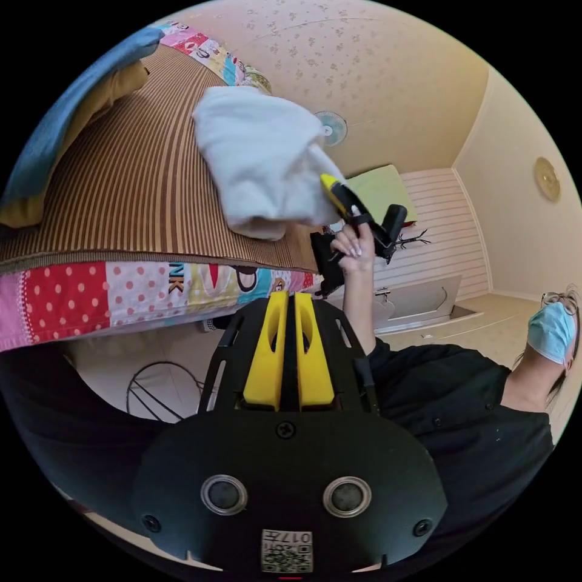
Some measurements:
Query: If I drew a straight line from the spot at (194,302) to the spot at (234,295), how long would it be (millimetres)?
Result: 129
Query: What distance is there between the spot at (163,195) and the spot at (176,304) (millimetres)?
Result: 227
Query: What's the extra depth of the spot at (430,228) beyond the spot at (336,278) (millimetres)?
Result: 1527
